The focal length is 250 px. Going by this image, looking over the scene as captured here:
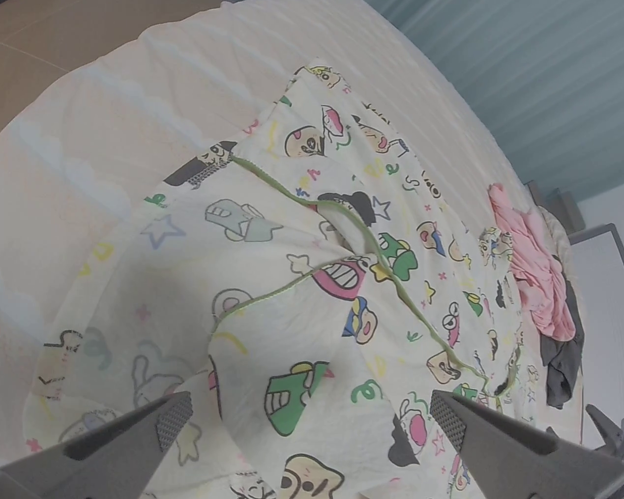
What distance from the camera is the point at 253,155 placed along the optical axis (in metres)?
0.18

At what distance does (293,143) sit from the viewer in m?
0.20

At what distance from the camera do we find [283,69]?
0.25m

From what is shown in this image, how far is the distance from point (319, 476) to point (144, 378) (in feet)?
0.36

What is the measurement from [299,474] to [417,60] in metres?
0.97

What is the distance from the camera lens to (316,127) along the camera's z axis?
23.3 cm

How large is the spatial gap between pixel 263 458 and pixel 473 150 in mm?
752

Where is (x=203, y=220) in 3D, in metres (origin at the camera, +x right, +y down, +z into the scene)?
(-0.065, -0.018, 0.146)

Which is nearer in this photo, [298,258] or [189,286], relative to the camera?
[189,286]

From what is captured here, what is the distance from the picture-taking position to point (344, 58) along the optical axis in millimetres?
352

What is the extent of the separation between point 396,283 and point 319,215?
0.265 ft

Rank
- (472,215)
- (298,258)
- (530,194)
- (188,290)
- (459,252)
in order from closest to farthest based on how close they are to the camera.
(188,290) → (298,258) → (459,252) → (472,215) → (530,194)

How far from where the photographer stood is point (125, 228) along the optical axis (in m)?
0.12

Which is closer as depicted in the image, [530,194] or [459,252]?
[459,252]

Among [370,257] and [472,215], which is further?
[472,215]

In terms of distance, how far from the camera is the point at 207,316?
0.415 ft

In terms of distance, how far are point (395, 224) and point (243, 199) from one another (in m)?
0.14

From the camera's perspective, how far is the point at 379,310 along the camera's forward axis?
188mm

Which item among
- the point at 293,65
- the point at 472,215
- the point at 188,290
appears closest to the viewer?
the point at 188,290

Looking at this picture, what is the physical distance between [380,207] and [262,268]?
12.8 cm

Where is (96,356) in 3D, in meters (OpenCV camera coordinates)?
(-0.099, 0.047, 0.088)

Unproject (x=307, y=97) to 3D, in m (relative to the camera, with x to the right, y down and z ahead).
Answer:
(-0.004, -0.148, 0.229)

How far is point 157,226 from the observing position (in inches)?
5.07
